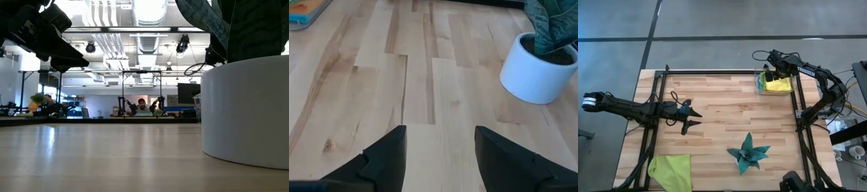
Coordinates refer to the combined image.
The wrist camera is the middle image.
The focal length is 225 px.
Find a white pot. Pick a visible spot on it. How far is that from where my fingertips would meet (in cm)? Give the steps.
Where the fingertips would meet: at (441, 135), depth ≈ 11.0 cm
White pot: at (538, 73), depth ≈ 32.6 cm
Forward = object depth - fingertip depth = 32.6 - 11.0 = 21.6 cm
Right of the fingertips ≈ 16.1 cm
Down from the fingertips ≈ -5.2 cm
Straight-line distance = sqrt(forward^2 + right^2 + down^2) = sqrt(21.6^2 + 16.1^2 + (-5.2)^2) = 27.4 cm
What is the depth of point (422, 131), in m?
0.290
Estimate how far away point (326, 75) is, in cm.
34.4
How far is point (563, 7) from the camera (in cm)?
28.0
